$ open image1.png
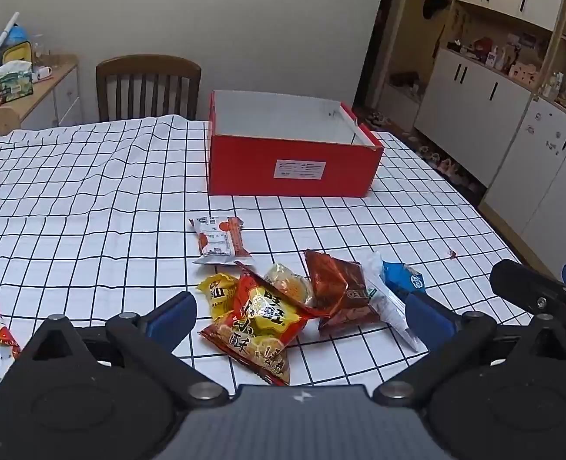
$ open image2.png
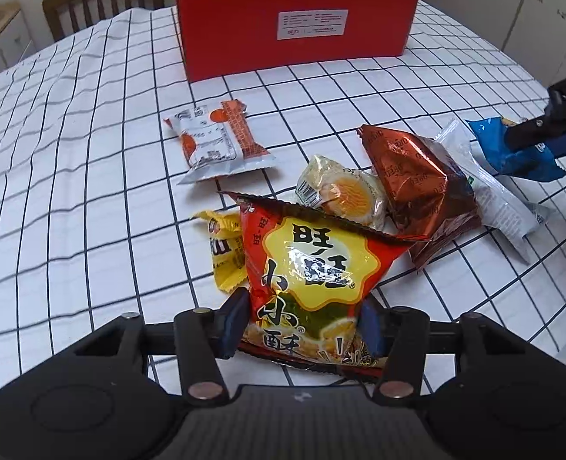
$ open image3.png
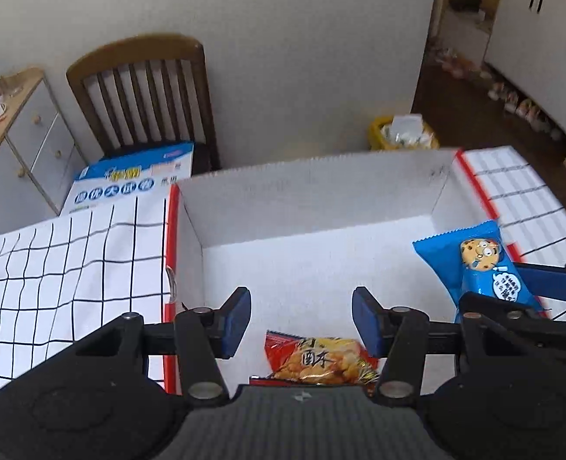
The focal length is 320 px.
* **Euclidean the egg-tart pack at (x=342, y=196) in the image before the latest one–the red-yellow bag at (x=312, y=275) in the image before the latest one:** 3.3 inches.
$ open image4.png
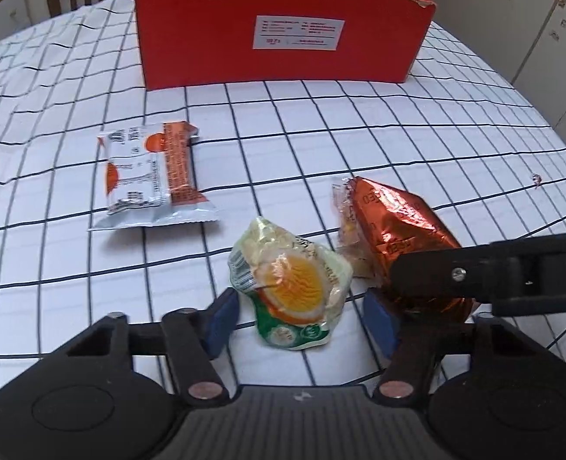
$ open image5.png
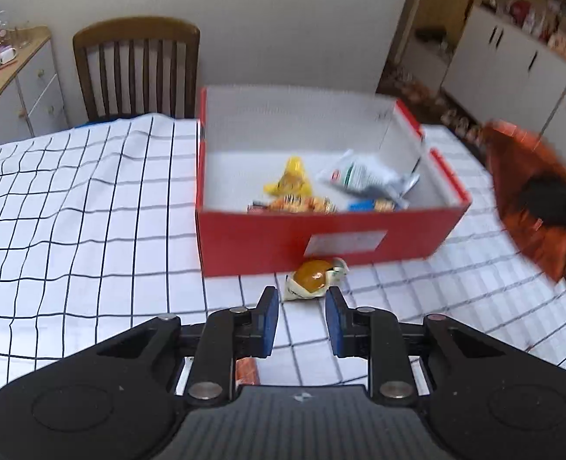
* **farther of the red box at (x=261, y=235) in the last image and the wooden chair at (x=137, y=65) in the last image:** The wooden chair.
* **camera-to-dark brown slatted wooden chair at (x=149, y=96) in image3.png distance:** 34.3 inches.
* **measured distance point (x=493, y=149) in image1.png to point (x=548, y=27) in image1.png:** 39.2 inches.
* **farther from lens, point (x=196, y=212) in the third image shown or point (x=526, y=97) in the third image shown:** Point (x=526, y=97) in the third image shown.
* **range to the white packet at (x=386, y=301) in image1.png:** 13.6 inches.
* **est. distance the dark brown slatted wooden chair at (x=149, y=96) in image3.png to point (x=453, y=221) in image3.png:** 35.6 inches.
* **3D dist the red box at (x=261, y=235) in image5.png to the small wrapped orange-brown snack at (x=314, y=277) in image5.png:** 2.6 inches.
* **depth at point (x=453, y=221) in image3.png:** 12.1 inches.
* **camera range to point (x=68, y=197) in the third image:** 32.0 inches.
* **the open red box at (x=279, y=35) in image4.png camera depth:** 9.7 inches.
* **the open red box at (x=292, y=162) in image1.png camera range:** 19.1 inches.
